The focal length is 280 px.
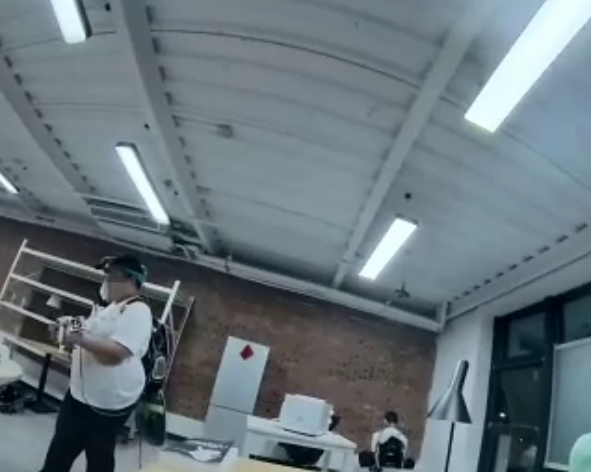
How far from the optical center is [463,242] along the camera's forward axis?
2.688 meters

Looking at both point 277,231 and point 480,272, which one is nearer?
point 480,272

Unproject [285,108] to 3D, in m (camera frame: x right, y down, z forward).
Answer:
(-0.102, -0.973, 2.252)

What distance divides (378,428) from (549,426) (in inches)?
96.61

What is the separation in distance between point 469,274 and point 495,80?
8.480 ft

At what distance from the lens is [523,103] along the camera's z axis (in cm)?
143.6

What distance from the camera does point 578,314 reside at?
6.239 ft

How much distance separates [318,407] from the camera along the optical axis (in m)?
1.721

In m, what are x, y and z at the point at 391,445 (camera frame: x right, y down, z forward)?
(0.984, 2.302, 2.409)

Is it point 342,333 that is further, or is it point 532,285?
point 342,333

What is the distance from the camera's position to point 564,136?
141.2 cm

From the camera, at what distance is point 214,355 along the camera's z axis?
3.854 metres

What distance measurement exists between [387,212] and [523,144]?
141.0 cm

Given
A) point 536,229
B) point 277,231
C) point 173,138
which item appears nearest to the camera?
point 536,229

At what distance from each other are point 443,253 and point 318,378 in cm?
246.2

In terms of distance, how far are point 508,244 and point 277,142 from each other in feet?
7.953

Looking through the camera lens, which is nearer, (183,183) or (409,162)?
(409,162)

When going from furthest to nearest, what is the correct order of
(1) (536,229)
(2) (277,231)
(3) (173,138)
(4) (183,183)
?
(2) (277,231), (4) (183,183), (3) (173,138), (1) (536,229)

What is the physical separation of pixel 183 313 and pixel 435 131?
3.916m

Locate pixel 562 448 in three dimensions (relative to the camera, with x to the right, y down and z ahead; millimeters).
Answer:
(2389, 1800, 1289)

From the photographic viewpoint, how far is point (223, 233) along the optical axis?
428.2 centimetres

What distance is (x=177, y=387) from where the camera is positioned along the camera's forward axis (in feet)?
11.840

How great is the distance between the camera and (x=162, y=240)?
14.227 ft
